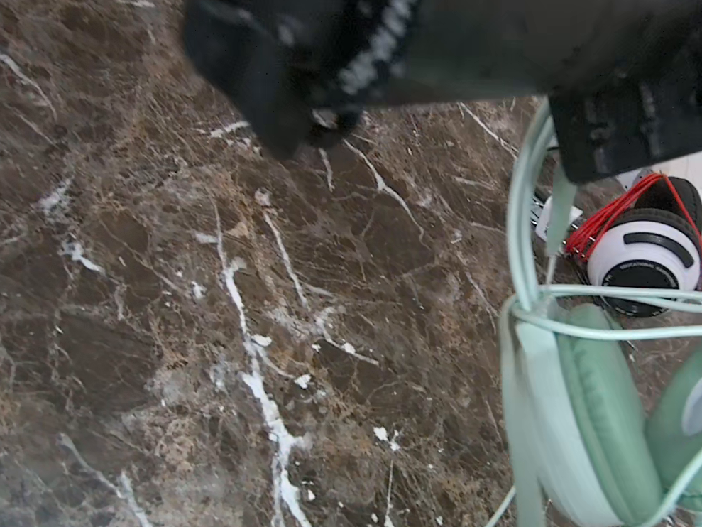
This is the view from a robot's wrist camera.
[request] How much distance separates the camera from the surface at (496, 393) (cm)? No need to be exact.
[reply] Approx. 35 centimeters.
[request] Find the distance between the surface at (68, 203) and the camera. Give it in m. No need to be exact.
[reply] Approx. 0.39 meters.
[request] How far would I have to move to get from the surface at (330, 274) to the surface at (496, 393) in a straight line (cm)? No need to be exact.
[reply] Approx. 16 centimeters.
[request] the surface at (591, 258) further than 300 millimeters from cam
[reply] Yes.
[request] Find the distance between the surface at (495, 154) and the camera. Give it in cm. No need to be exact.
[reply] Approx. 51 centimeters.
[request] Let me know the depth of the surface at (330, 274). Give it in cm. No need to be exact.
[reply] Approx. 39 centimeters.
